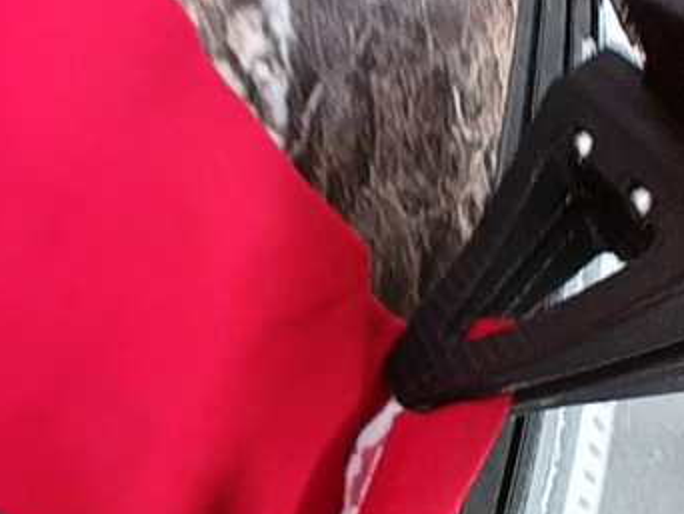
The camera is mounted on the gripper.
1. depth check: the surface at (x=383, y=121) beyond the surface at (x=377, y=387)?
Yep
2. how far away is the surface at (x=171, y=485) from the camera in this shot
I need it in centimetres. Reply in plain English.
10.4 centimeters.
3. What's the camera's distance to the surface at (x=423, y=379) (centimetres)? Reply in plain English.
Looks like 13.8 centimeters.
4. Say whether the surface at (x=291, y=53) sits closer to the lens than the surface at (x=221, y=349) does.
Nope
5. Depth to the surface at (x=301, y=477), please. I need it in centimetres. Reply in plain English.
Close to 12.5 centimeters.
